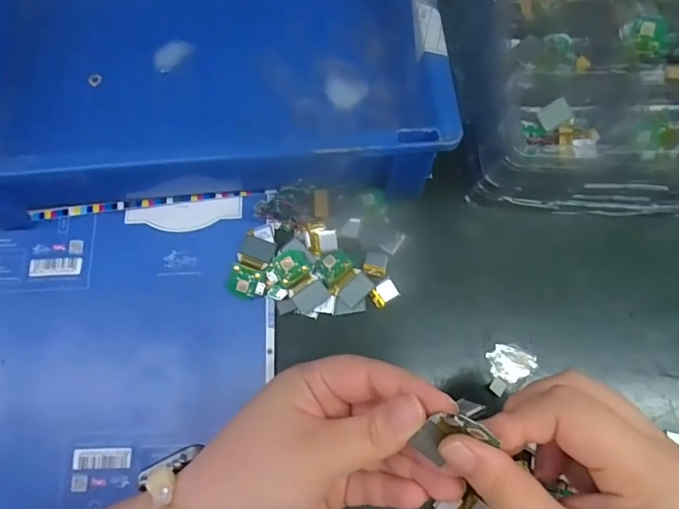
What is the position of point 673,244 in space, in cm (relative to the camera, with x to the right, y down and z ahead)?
(22.2, -0.7, 32.3)

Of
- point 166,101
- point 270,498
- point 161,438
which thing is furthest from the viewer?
point 166,101

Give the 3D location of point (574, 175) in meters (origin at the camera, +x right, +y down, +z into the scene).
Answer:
(0.137, -0.046, 0.282)

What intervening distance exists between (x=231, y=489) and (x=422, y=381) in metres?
0.094

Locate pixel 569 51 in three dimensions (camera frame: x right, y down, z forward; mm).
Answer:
(146, -129, 308)

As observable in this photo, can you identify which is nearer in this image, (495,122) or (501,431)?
(501,431)

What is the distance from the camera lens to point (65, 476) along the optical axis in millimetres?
277

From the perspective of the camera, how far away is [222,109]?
325 millimetres

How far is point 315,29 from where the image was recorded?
1.183 ft

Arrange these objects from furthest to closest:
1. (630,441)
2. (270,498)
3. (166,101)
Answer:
1. (166,101)
2. (270,498)
3. (630,441)

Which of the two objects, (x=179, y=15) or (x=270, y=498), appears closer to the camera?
(x=270, y=498)

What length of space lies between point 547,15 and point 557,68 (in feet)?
0.143

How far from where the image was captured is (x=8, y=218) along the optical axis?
31.3 centimetres

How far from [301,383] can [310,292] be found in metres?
0.075

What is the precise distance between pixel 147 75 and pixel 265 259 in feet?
0.520

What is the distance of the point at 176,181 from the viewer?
33.1 centimetres

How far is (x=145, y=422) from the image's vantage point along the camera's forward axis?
285 mm

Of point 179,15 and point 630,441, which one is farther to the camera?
point 179,15

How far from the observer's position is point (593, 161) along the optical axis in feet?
0.919

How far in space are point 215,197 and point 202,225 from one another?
21 mm

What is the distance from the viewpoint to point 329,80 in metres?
0.338

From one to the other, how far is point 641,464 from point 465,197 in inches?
7.68

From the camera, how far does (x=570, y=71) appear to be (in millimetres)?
302
